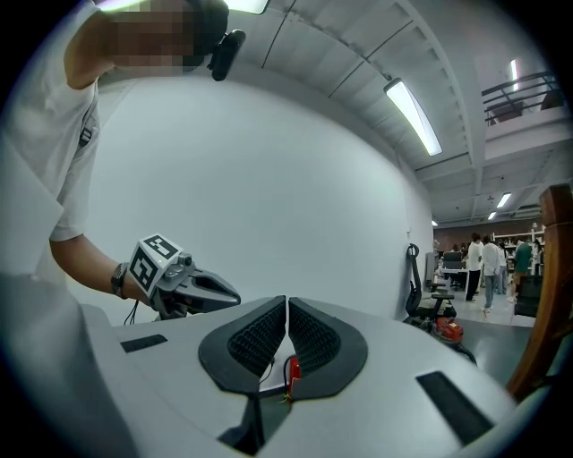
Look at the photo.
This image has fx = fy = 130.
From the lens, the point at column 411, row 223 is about 151 cm away.
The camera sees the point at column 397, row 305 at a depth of 124 cm.
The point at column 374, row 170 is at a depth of 119 cm.
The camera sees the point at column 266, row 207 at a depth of 69 cm.
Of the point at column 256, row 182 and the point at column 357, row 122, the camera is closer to the point at column 256, row 182.
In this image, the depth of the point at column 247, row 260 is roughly 63 cm.
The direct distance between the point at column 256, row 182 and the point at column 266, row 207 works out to 14 cm.
